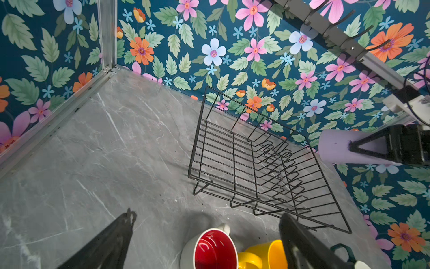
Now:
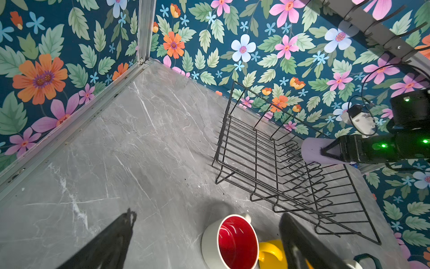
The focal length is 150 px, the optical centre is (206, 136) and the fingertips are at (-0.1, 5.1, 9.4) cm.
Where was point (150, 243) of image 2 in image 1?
out of view
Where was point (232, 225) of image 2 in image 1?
[211, 239]
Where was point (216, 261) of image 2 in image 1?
out of view
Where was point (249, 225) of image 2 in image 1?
[228, 237]
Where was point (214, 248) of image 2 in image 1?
[191, 267]
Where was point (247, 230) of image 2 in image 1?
[226, 242]
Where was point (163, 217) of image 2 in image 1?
[136, 242]
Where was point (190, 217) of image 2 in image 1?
[167, 236]
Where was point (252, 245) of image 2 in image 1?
[231, 258]
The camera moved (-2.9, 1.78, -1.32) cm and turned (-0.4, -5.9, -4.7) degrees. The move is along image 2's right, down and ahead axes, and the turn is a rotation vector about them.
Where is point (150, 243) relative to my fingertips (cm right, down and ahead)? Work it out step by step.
Same point in image 1: out of view, so can't triangulate
Estimated depth ≈ 28.1 cm
Right of the camera ≈ -10.4 cm
Down from the camera ≈ 18.7 cm
Offset = (right, down, depth) - fingertips = (-10.4, 18.7, 28.1) - (-0.1, 5.1, 9.4) = (-10.3, 13.6, 18.7) cm
Is that point where the fingertips would close? no
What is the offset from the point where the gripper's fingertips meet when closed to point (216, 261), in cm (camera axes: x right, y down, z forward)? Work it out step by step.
Same point in image 1: out of view, so can't triangulate
Estimated depth ≈ 25.5 cm
Right of the camera ≈ 1.8 cm
Down from the camera ≈ 19.8 cm
Offset = (right, down, depth) - fingertips = (1.8, 19.8, 25.5) - (-0.1, 5.1, 9.4) = (1.9, 14.7, 16.1) cm
Is that point where the fingertips would close? no
